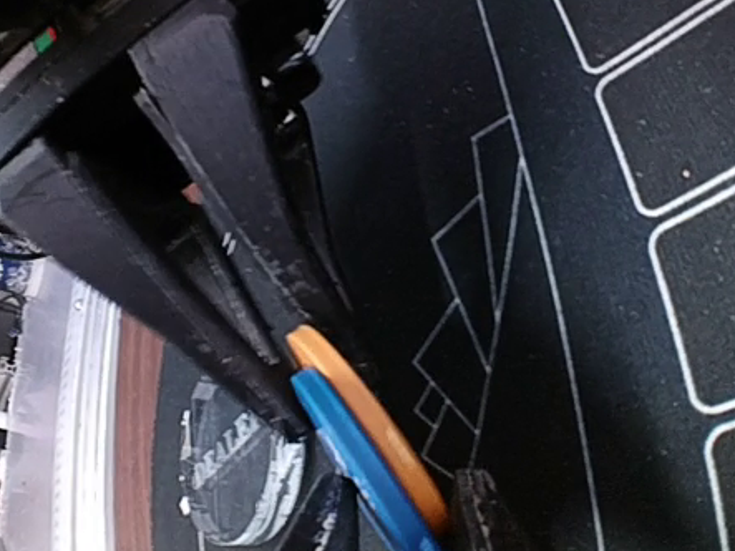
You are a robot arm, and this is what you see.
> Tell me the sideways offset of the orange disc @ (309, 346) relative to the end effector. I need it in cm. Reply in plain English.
The left-right offset of the orange disc @ (309, 346) with respect to the end effector is 1.6 cm to the left.
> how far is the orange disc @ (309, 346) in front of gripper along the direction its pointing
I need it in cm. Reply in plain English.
Along the gripper's pointing direction, the orange disc @ (309, 346) lies ahead of the fingertips by 1.2 cm.
